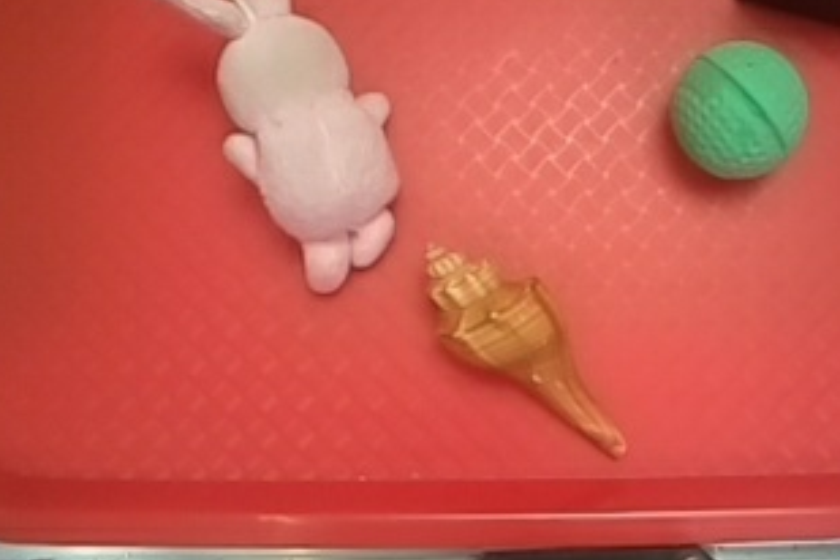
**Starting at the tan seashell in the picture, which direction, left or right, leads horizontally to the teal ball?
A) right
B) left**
A

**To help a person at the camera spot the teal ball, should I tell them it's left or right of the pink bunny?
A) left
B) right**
B

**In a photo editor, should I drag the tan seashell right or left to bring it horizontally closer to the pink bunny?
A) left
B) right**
A

